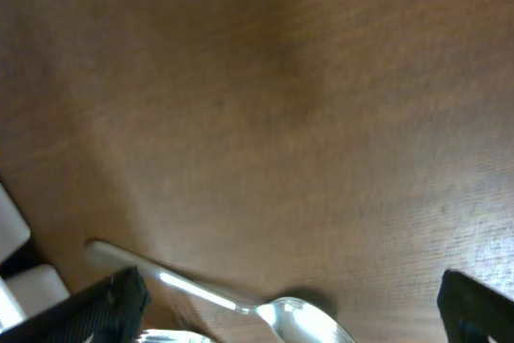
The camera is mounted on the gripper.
The gripper is lined up with the spoon at x=299, y=323 once it moves 0.6 cm right and 10.5 cm down.
